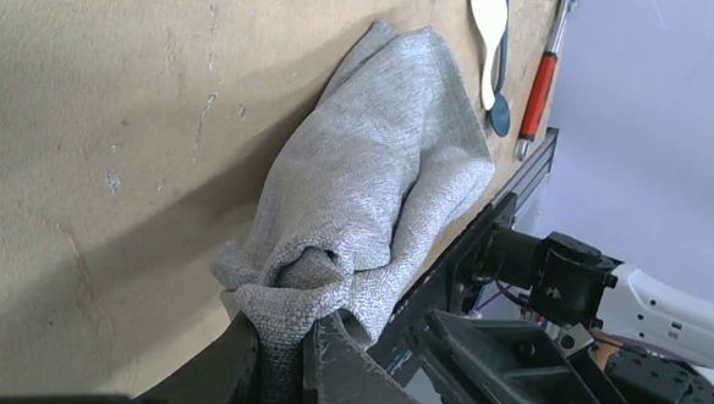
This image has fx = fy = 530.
**Question:** What depth does the camera see the wrench at 542,70 at (meters)? Roughly is fine. Return JSON.
**Answer:** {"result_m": 0.66}

**Question:** What depth does the camera see the stick at 503,48 at (meters)? Roughly is fine. Return JSON.
**Answer:** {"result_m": 0.51}

**Question:** What depth does the camera see the surface at 165,105 at (meters)? Roughly is fine. Return JSON.
**Answer:** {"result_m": 0.20}

**Question:** What depth does the camera see the spoon at 489,15 at (meters)? Roughly is fine. Return JSON.
**Answer:** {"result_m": 0.44}

**Question:** What depth does the camera see the surface at 36,82 at (meters)? Roughly is fine. Return JSON.
**Answer:** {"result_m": 0.16}

**Question:** What depth does the camera see the surface at 525,281 at (meters)? Roughly is fine. Return JSON.
**Answer:** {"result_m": 0.60}

**Question:** What is the depth value of the surface at 62,220 (meters)? Roughly is fine. Return JSON.
**Answer:** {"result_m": 0.18}

**Question:** What depth does the camera see the surface at 143,132 at (meters)? Roughly is fine. Return JSON.
**Answer:** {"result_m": 0.20}

